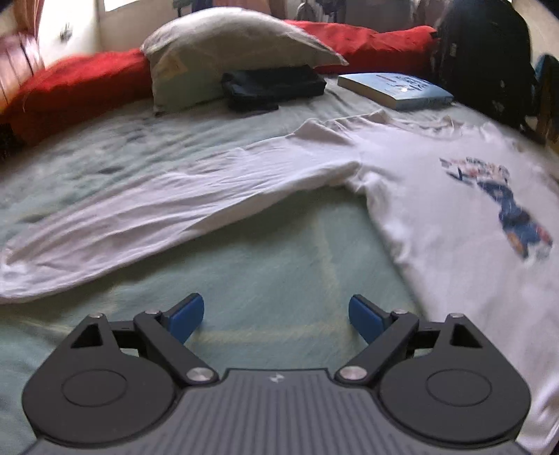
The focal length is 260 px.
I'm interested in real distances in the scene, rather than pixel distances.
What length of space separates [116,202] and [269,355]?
22.2cm

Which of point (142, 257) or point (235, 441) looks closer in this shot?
point (235, 441)

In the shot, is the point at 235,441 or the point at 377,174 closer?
the point at 235,441

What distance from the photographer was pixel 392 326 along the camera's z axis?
82 mm

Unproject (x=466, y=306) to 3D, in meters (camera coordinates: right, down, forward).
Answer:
(0.136, 0.050, 0.145)

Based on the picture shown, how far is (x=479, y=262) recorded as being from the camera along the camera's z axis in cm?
17.1

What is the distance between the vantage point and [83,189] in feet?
0.887

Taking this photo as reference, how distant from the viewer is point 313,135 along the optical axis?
324 millimetres

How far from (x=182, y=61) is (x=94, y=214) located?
0.413 metres

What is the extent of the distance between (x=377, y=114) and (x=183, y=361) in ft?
1.395

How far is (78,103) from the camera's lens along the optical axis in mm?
480

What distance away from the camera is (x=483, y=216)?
0.209 meters

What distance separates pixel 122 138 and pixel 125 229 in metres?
0.275

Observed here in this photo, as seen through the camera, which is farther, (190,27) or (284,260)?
(190,27)

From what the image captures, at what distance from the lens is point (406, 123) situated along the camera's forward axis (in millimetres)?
365

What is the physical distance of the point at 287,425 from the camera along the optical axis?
0.147 feet

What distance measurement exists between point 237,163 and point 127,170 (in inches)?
6.07

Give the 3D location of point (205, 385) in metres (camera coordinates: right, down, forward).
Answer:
(-0.018, 0.038, 0.057)

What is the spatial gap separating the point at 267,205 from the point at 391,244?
0.105 metres

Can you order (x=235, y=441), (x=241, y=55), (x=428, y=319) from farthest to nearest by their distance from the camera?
(x=241, y=55) → (x=428, y=319) → (x=235, y=441)

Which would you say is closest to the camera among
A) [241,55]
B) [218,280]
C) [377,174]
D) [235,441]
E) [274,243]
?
[235,441]

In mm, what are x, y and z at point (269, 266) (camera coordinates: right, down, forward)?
(-5, 21, 183)

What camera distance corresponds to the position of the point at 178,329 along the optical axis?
108 millimetres
